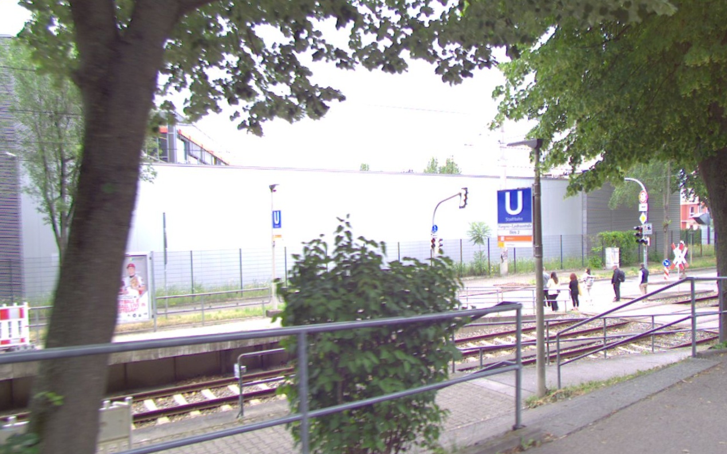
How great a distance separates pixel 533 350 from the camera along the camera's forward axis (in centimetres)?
1623

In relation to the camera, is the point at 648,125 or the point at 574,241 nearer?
the point at 648,125

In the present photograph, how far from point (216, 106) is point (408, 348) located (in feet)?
37.2

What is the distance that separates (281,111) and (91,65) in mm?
4105

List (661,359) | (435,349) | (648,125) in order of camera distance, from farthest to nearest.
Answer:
(435,349) → (661,359) → (648,125)

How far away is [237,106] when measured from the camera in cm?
675

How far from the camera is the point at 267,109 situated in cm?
691

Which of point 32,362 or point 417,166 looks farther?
point 417,166

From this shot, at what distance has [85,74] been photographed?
3.17 metres

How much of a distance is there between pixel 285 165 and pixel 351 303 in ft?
102

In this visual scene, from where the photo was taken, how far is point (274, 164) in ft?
111

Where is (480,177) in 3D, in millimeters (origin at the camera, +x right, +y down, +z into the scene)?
(8759, -3570, 42423)

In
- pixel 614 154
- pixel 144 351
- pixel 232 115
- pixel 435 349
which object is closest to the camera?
pixel 232 115

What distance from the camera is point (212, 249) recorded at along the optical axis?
31.9 meters

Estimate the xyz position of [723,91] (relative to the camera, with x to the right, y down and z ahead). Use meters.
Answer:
(4.71, -1.70, 7.40)

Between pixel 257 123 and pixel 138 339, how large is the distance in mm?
8905

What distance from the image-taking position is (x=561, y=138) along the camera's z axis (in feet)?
26.4

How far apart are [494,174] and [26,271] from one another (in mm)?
31003

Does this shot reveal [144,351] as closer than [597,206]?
Yes

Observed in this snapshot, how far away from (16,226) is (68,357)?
1722cm

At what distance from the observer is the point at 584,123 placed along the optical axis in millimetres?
8255

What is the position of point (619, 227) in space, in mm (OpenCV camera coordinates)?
(20645, 35, 45385)

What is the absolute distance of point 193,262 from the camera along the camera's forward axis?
3138 cm
